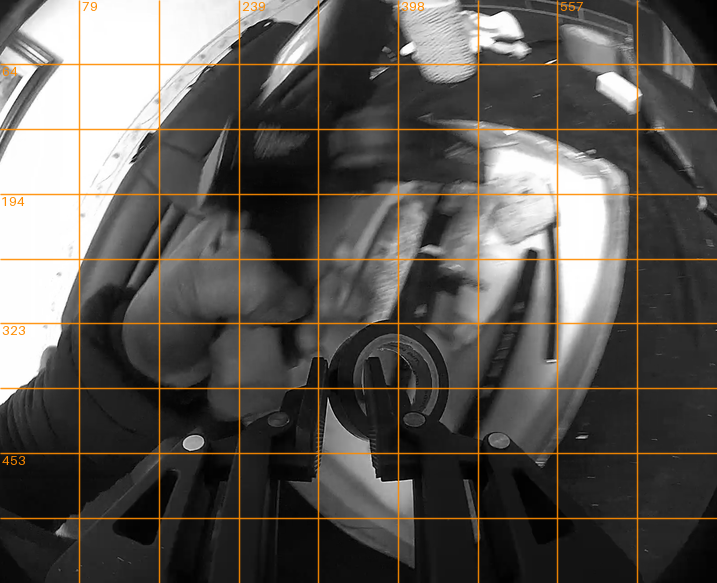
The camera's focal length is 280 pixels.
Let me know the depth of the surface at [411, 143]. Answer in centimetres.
~8cm.

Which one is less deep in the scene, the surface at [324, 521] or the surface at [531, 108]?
The surface at [324, 521].

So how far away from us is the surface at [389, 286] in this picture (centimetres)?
~20cm.

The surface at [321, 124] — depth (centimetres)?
~7cm.

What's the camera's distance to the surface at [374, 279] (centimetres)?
~21cm.

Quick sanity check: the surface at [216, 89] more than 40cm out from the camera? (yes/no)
Yes.

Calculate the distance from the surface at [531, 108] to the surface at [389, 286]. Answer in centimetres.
~26cm.

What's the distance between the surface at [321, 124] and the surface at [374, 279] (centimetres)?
~14cm.

